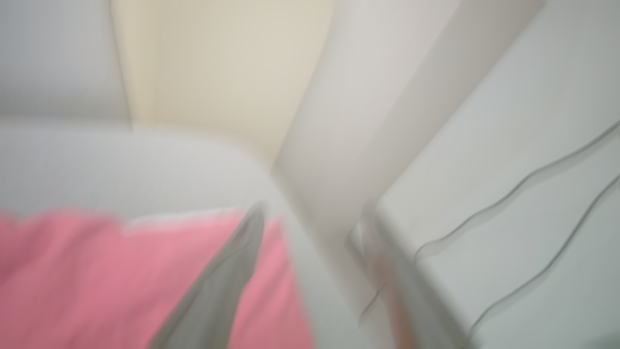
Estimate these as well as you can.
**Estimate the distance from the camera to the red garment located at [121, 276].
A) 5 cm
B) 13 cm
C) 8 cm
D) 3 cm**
B

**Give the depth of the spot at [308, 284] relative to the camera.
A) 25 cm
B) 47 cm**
A

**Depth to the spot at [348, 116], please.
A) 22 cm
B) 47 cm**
B

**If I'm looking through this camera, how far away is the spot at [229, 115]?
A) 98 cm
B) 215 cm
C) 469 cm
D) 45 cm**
D

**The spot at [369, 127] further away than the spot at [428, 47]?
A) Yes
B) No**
A

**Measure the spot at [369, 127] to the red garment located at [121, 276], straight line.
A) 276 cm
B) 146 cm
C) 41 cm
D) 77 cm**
C

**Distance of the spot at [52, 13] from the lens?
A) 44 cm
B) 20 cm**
A

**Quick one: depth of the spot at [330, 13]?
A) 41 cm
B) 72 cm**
A

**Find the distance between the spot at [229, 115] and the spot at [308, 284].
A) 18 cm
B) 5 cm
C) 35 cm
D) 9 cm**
C

